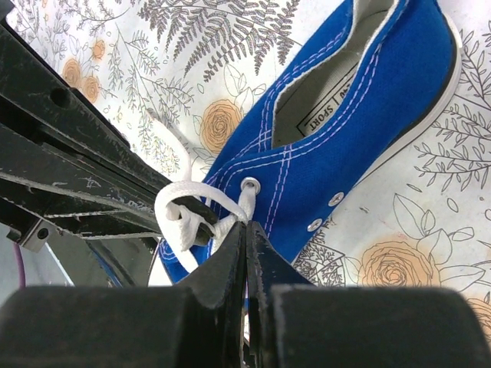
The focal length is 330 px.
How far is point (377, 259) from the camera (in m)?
0.182
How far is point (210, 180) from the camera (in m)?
0.173
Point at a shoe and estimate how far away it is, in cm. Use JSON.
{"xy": [359, 95], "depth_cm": 12.0}
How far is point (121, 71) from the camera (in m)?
0.300
